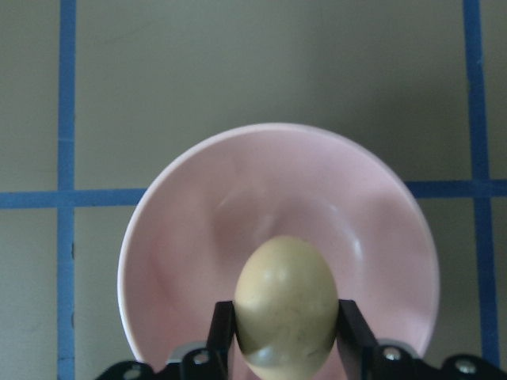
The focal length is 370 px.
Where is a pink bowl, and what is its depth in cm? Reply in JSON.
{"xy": [254, 184], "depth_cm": 19.0}
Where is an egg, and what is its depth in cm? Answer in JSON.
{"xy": [286, 296], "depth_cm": 13.5}
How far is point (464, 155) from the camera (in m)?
0.207
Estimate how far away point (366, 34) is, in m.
0.211
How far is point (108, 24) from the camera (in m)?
0.215
